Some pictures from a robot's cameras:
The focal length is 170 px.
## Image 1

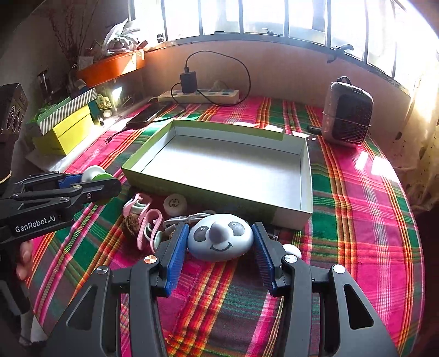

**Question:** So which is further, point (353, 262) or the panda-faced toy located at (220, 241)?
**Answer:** point (353, 262)

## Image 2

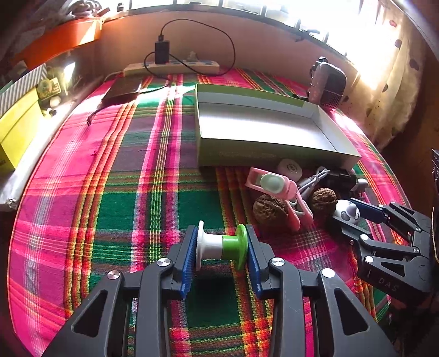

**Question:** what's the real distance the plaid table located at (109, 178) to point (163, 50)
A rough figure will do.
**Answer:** 381 mm

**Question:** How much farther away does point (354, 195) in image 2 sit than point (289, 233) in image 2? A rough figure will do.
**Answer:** 45 mm

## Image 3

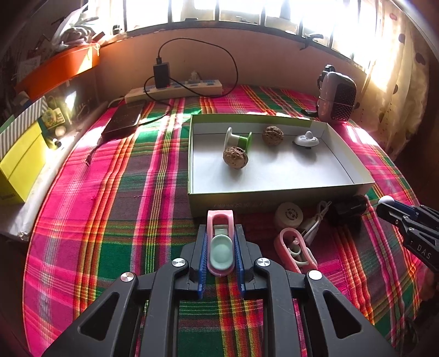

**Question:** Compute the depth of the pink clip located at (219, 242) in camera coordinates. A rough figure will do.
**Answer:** 103 mm

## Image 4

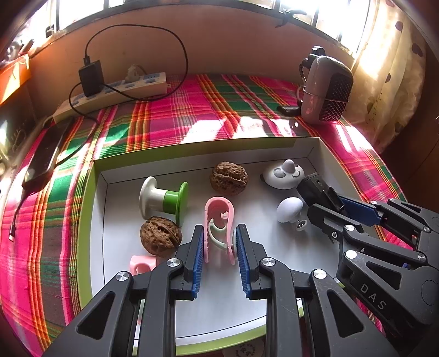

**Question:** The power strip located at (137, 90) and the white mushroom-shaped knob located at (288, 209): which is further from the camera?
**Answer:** the power strip

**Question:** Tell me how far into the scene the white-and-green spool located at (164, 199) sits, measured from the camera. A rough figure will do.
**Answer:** 114 mm

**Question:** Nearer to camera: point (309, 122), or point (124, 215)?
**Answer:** point (124, 215)

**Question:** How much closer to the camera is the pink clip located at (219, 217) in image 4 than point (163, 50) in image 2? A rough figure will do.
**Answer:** 187 mm

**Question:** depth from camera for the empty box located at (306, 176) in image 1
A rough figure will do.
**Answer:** 194 mm

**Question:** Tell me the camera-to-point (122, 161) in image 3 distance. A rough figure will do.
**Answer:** 212 mm

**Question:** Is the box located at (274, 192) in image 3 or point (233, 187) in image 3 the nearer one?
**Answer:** the box located at (274, 192) in image 3

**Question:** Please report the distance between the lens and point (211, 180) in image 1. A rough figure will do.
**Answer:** 231 mm

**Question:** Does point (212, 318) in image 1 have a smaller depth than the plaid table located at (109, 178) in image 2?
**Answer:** yes

